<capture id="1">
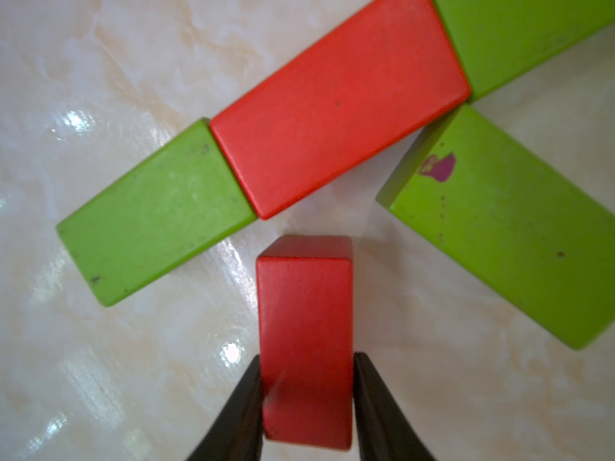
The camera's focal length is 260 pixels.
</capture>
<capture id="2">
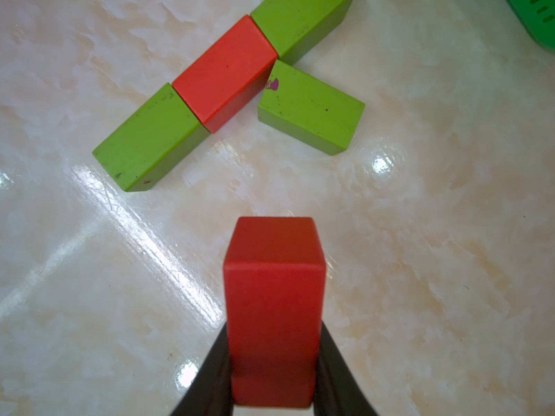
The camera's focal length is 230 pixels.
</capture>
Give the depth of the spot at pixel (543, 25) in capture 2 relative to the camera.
17.1 cm
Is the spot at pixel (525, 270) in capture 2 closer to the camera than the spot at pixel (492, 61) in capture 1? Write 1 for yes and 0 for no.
0
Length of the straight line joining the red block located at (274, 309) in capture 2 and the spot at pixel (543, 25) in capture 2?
26.6 cm
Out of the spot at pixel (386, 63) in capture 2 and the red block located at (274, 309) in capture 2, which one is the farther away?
the spot at pixel (386, 63) in capture 2
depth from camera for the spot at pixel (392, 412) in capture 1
7.1 cm
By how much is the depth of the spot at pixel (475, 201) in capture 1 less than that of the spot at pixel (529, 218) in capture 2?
13.7 cm
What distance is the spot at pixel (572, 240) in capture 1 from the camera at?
6.3 cm
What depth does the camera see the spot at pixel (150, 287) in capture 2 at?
17.5 cm
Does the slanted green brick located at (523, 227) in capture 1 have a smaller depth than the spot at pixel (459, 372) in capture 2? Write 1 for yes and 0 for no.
1
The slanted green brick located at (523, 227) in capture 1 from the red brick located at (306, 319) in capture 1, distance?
6.1 cm
